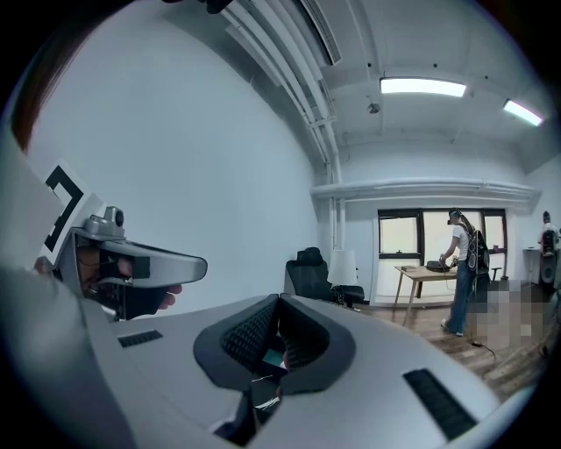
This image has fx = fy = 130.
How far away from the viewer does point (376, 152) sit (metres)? 1.973 m
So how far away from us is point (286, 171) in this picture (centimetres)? 150.3 cm
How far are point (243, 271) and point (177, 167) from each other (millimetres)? 779 mm
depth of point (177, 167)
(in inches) 21.6 in
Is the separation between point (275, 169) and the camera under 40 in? no
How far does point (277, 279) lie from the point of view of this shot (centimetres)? 130.1 cm
